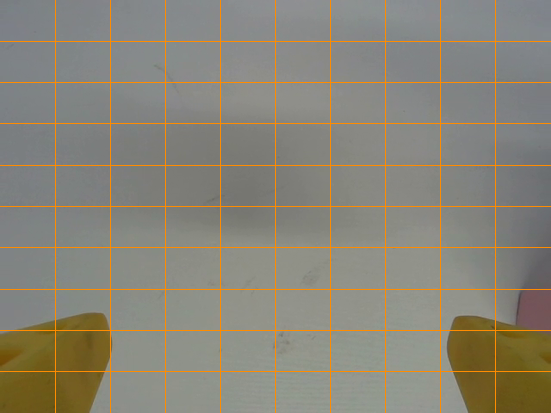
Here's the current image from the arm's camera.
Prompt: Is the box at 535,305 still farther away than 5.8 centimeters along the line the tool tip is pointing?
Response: Yes

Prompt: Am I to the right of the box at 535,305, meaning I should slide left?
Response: No

